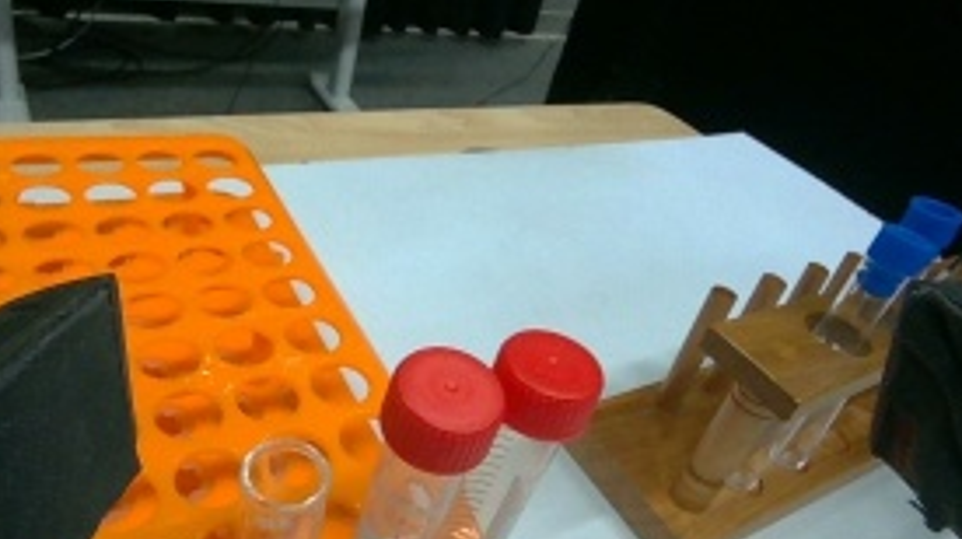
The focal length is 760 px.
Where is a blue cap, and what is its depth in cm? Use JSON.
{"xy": [900, 250], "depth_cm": 22.7}
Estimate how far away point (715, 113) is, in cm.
131.0
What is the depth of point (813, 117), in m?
1.139
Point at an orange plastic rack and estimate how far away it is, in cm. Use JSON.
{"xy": [40, 215], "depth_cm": 25.9}
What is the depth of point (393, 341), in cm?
32.4
